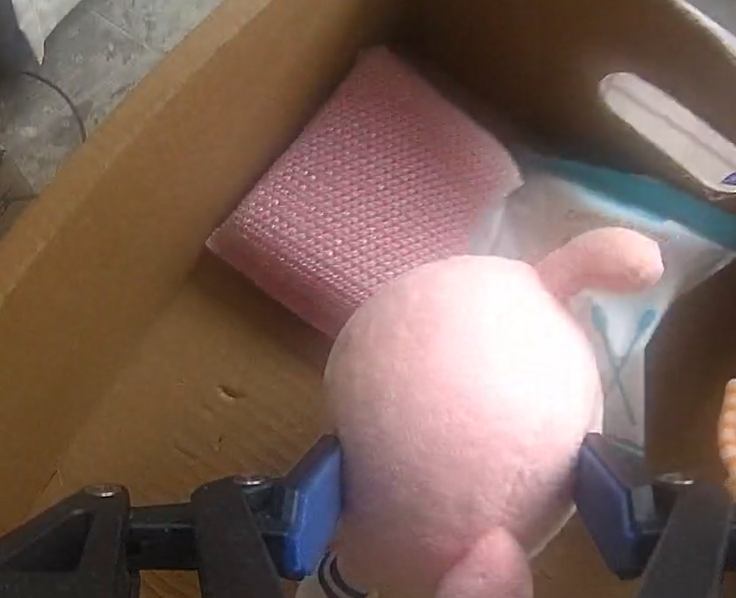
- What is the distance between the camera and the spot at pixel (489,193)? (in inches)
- About 10.7 inches.
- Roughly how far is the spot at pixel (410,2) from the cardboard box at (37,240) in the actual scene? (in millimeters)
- About 196 millimeters.
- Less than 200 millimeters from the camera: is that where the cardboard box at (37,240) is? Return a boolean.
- True
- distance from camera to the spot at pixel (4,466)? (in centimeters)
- About 18.5 centimeters.
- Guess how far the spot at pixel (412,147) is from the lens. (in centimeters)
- About 25.8 centimeters.
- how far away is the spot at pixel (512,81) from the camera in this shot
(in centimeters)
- About 27.9 centimeters.
